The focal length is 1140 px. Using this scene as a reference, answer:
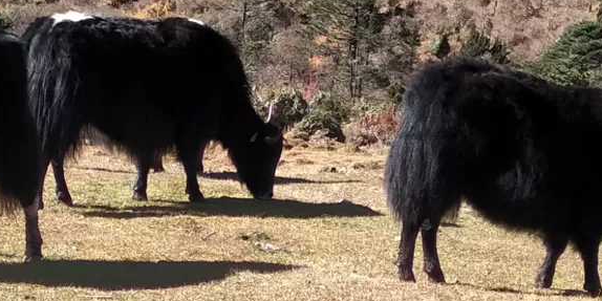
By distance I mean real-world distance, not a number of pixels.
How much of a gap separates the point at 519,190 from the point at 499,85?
0.87 m

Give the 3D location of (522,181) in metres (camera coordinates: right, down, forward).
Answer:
(1.75, 0.25, 9.08)

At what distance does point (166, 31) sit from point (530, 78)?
17.0 ft

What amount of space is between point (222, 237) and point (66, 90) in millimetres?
2521

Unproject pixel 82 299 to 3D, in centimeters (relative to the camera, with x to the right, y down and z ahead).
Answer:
(-148, 101, 759)

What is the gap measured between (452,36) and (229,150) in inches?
1110

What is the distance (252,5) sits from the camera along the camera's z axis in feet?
147

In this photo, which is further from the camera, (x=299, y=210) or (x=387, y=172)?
(x=299, y=210)

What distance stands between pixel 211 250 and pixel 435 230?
218 centimetres

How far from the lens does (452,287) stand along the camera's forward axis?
8971 mm

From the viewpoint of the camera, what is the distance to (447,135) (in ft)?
29.8

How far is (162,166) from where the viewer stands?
15341mm

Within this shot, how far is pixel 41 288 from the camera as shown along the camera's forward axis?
783cm

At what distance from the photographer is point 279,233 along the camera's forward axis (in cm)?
1166

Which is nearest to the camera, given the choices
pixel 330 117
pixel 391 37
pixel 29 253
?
pixel 29 253

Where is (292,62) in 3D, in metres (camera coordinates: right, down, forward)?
(-0.31, -2.94, 38.24)

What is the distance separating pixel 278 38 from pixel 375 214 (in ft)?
94.4

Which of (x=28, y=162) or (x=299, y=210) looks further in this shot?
(x=299, y=210)

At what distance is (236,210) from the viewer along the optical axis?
43.3 ft

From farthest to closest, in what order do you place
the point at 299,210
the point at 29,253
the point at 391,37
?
the point at 391,37
the point at 299,210
the point at 29,253

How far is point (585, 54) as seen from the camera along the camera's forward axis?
105 ft

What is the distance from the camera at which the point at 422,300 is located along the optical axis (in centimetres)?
811
